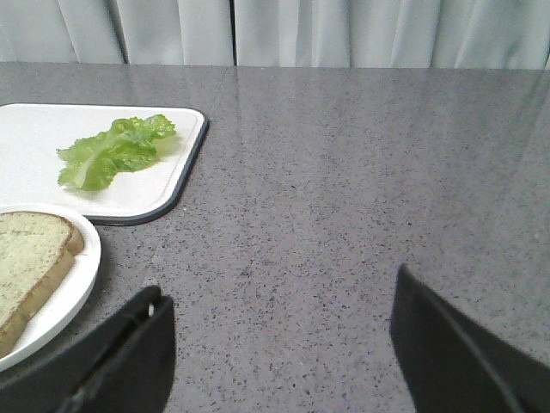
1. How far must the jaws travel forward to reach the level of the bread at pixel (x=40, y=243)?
Around 8.9 in to go.
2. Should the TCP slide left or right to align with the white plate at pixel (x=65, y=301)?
Left, I think.
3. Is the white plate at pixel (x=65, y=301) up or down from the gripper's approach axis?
It's down in the gripper's frame.
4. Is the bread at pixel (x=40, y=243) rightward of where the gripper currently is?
No.
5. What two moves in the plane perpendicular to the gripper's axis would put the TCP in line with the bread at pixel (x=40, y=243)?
The gripper should go 7.9 in to the left and 3.7 in down.
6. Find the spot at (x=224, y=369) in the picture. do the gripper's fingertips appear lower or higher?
The gripper's fingertips are higher in the picture.
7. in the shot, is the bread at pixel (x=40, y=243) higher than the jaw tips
Yes.
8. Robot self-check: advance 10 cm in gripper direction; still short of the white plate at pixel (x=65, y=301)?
Yes.
